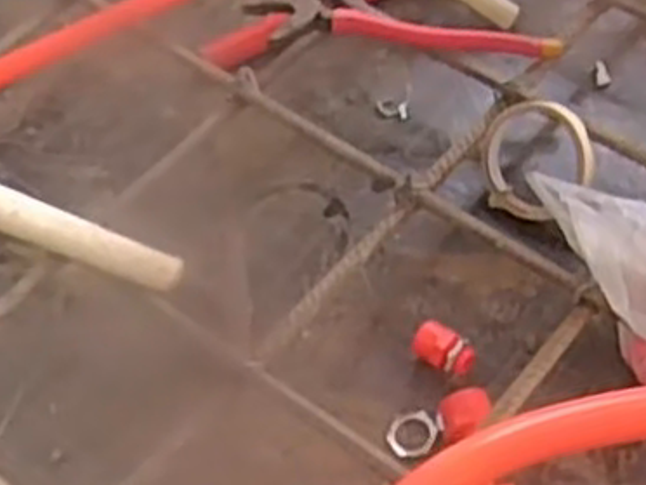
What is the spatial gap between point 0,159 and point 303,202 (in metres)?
0.25

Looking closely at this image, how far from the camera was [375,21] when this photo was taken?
929 millimetres

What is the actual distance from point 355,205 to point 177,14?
27.3cm

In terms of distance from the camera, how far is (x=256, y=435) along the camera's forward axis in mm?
803

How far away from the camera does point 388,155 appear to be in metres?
0.95

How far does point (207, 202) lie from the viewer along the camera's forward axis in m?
0.94

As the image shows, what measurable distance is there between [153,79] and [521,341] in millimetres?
396

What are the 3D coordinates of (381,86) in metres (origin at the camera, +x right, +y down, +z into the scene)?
(0.050, -0.132, 0.988)

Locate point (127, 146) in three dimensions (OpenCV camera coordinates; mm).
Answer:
(-155, -79, 992)

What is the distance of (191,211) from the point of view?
36.77 inches

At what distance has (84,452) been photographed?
839 millimetres

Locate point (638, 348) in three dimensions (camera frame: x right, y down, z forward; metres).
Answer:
(0.211, 0.072, 0.770)

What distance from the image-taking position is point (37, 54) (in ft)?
3.25

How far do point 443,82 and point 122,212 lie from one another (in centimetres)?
28.1

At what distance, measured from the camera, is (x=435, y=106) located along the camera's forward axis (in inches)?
38.56

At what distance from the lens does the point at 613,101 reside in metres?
0.97
